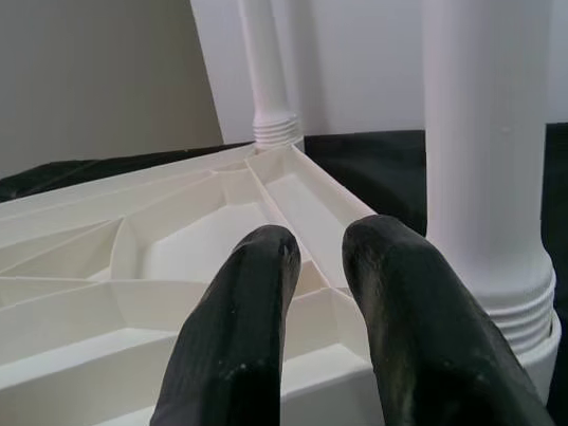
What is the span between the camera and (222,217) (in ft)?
1.229

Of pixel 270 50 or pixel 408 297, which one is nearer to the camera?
pixel 408 297

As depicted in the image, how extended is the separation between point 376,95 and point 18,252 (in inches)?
15.88

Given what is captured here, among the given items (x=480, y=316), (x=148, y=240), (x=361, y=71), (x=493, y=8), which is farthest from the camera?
(x=361, y=71)

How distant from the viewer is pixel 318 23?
512 mm

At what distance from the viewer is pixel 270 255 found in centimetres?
8.1

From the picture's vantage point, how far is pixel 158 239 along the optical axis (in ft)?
1.157

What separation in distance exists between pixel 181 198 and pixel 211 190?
1.12 inches

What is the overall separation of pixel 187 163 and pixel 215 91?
217mm

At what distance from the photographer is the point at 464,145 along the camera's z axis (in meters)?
0.146

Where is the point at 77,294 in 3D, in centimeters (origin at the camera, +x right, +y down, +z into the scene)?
(-11.5, 4.5, 24.0)

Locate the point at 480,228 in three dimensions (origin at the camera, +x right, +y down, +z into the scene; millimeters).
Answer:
(71, 6, 154)

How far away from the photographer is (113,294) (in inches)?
9.48

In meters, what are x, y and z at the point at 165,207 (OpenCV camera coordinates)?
(-0.100, -0.005, 0.361)

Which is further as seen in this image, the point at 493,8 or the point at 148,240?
the point at 148,240

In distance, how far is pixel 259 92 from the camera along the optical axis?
1.441 ft

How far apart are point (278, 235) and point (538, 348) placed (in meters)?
0.124

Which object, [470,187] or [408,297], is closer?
[408,297]

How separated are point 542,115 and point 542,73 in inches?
0.55

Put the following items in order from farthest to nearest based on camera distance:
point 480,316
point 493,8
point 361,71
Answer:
point 361,71 → point 493,8 → point 480,316

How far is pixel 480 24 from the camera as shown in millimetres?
130

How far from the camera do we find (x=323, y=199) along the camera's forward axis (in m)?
0.352
